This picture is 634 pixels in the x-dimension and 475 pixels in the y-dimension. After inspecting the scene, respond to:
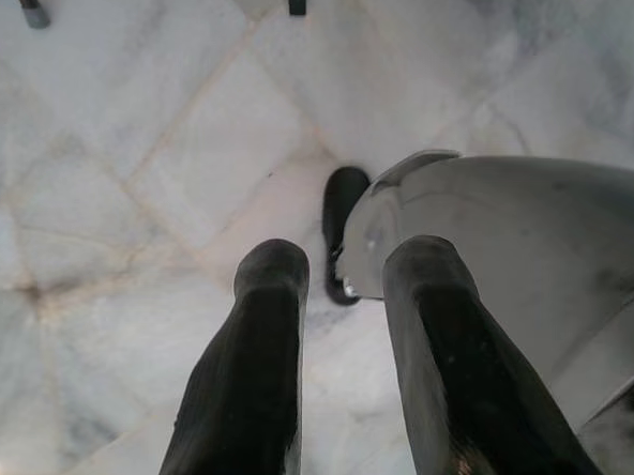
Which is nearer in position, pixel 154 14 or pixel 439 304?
pixel 439 304

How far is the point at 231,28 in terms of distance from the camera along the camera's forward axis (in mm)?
545

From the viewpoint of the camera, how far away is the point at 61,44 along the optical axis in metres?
0.55

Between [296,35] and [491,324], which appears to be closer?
[491,324]

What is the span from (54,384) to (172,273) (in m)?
0.25

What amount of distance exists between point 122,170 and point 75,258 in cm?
14.2

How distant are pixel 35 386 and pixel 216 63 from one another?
53.1 cm

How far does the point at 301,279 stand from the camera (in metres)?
0.10

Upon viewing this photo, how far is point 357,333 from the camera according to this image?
595 millimetres

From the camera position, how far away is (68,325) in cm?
59.8

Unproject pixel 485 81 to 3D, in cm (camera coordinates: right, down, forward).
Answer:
(22.0, -20.3, 55.9)

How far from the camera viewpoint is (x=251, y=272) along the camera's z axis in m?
0.09

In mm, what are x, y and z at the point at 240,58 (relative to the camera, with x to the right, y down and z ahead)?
(-99, -232, 550)

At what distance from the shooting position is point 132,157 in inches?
22.35

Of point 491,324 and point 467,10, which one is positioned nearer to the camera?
point 491,324

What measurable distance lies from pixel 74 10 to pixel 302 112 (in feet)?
1.04

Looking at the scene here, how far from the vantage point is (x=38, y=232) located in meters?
0.58

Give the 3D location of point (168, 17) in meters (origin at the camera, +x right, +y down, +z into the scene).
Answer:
(-0.190, -0.282, 0.543)

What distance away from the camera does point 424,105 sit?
1.841 feet

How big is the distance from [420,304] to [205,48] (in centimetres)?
56.3

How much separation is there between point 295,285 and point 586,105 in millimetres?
621
